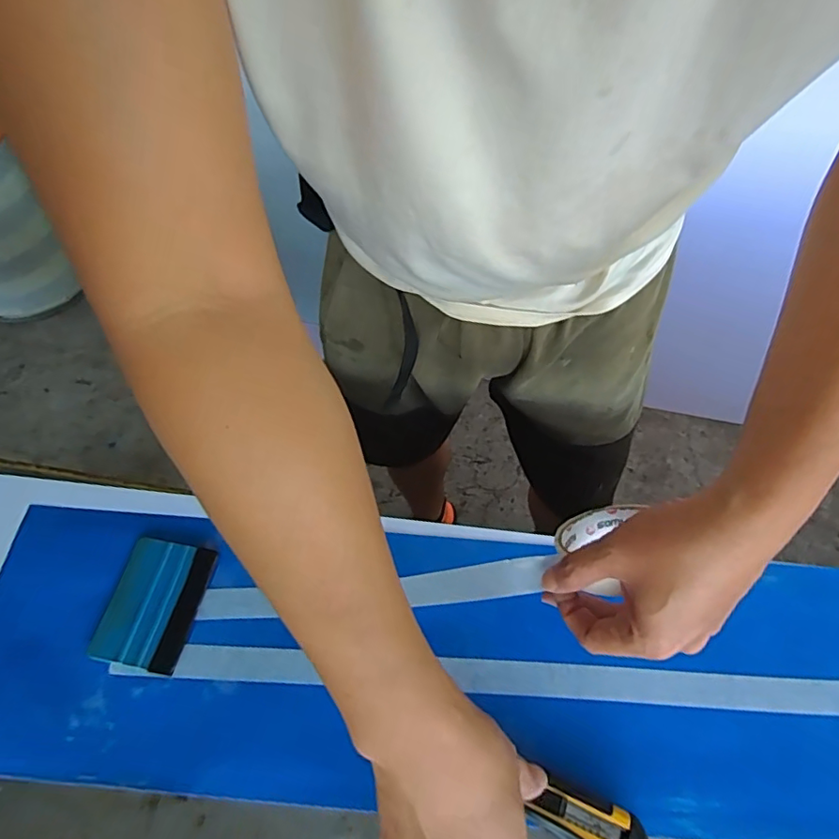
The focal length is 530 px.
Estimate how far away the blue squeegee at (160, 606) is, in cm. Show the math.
Edge pixels: (176, 542), (129, 666)
Physical size ≈ 10.8 cm
Size in the image = √((176 - 129)² + (666 - 542)²) = 133 px
Depth = focal length × physical size / size in the image = 530 × 10.8 / 133 = 43.0 cm
